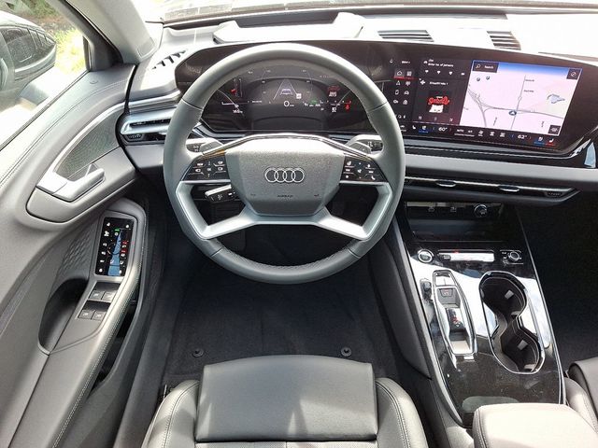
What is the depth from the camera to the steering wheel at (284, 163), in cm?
68.1
